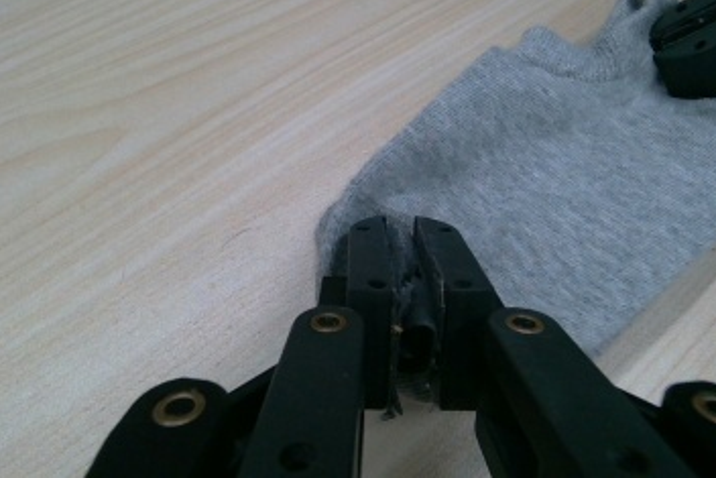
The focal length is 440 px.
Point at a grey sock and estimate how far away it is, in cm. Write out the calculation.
Pixel: (590, 175)
Endpoints: (460, 78), (661, 287)
Apparent span = √((661 − 460)² + (287 − 78)²) = 290 px
True span ≈ 8.2 cm
Depth = focal length × true span / apparent span = 440 × 8.2 / 290 = 12.4 cm
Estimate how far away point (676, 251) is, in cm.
12.1
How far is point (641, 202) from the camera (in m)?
0.117
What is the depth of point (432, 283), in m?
0.084
